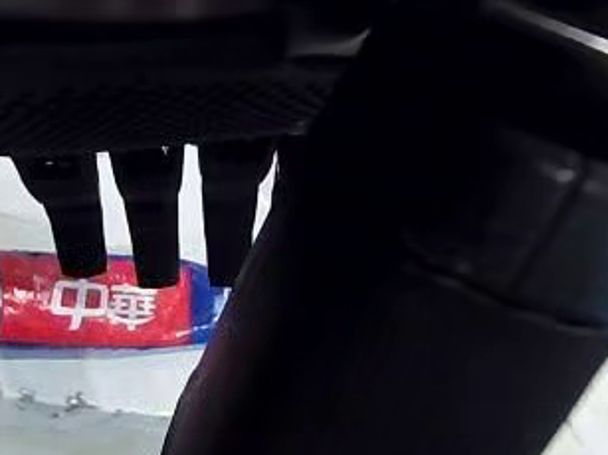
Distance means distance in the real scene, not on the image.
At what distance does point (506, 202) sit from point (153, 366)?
9.68 inches

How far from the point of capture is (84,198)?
0.401 feet

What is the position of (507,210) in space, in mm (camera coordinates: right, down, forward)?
(15, -1, 48)

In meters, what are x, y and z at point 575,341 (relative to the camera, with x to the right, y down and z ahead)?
(0.021, 0.009, 0.051)

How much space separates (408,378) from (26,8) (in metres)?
0.047

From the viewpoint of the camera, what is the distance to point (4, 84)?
60 mm

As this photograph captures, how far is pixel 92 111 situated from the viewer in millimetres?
68

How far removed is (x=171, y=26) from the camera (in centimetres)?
5.8

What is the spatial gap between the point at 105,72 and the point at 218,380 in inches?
1.35

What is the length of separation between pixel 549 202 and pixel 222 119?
0.130ft

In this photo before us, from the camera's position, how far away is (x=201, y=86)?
6.7 centimetres

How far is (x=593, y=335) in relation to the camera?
0.052m

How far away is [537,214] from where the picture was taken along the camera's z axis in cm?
4.8

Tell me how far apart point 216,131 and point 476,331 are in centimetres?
4.2

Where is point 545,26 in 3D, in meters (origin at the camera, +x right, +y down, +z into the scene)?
(0.017, -0.015, 0.050)

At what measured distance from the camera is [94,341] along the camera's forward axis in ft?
0.834

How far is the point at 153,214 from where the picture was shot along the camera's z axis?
5.19 inches
